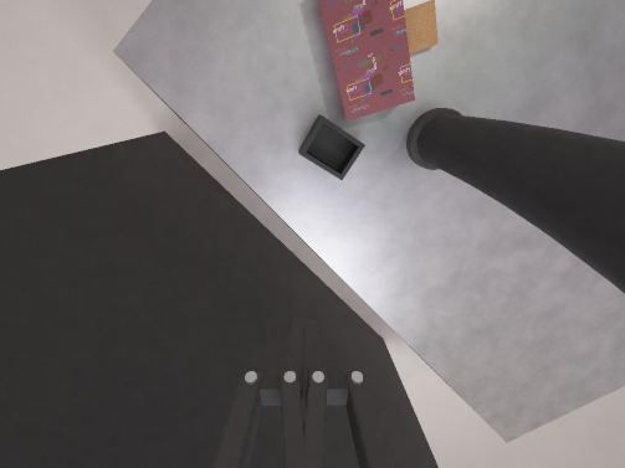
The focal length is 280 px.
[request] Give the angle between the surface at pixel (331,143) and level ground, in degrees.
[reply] 0
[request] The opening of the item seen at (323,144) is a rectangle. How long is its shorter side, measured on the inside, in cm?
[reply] 5
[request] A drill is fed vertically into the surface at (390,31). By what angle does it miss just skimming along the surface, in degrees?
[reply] 76
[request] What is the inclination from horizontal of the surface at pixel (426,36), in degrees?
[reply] 0
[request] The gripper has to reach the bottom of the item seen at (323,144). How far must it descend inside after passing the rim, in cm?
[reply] 3
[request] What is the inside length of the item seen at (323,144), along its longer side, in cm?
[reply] 6
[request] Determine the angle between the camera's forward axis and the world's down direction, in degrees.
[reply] 26
